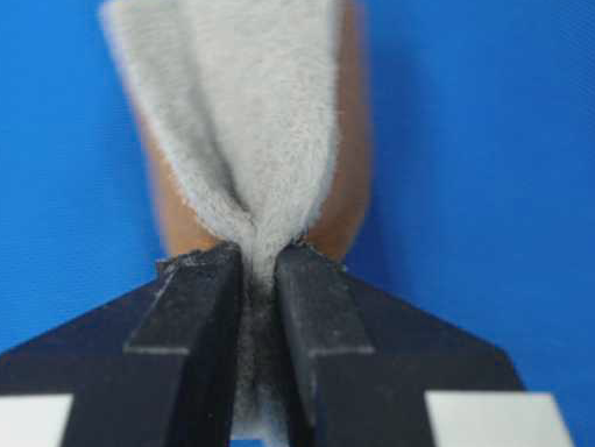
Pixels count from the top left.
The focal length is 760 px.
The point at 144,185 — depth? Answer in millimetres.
The distance between the lens and the point at 144,185 is 182 mm.
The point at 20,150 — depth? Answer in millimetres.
The distance between the lens and the point at 20,150 is 181 mm.
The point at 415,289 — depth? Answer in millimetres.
The distance between the lens and the point at 415,289 is 189 mm.
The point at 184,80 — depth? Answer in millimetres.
The distance between the lens and the point at 184,80 is 165 mm.
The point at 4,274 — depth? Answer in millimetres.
The distance between the lens and the point at 4,274 is 175 mm.
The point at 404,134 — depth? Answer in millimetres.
The distance between the lens and the point at 404,134 is 195 mm.
